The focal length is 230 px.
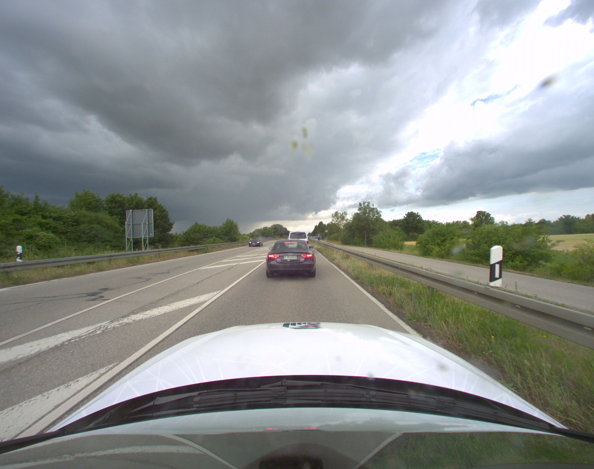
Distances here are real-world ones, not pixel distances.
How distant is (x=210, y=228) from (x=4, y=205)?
2520 centimetres

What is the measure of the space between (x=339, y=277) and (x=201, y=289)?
461 cm

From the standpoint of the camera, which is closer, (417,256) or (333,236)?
(417,256)

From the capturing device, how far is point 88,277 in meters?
9.28

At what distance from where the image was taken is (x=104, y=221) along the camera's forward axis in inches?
945

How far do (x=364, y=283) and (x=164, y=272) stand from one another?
8.64 metres

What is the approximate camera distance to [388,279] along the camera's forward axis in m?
6.16

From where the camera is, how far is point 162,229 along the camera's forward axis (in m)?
32.9

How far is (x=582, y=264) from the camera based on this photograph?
822 centimetres

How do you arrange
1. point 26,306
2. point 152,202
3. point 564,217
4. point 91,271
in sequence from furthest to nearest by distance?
point 564,217 → point 152,202 → point 91,271 → point 26,306

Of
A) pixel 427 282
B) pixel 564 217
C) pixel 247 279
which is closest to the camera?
pixel 427 282

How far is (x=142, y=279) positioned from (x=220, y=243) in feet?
81.1

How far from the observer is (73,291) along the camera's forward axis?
6699 mm

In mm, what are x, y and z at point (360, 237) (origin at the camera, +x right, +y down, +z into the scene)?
(9255, 393, 33522)

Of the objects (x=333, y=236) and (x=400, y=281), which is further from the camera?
(x=333, y=236)

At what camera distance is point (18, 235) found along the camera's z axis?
16.2m

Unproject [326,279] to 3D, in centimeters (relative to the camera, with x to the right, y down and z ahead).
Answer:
(105, 154, 800)

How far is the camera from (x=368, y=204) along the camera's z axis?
30.1 m

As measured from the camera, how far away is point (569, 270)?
752cm

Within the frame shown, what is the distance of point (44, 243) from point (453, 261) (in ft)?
89.0

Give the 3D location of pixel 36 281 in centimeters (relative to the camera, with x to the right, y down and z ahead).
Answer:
(-929, 166, 834)

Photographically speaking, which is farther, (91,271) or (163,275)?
(91,271)

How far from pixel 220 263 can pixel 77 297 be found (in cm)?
744
